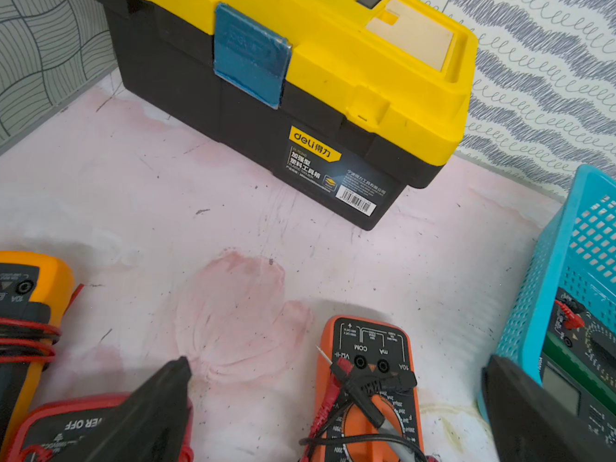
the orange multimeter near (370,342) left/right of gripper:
Right.
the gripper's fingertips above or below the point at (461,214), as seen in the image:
Below.
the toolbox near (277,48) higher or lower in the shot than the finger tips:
Higher.
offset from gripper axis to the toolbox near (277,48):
Left 46 mm and up 78 mm.
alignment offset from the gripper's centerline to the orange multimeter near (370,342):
Right 26 mm and down 122 mm.
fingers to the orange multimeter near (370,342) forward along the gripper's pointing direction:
114 mm.
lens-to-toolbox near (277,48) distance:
237 mm.
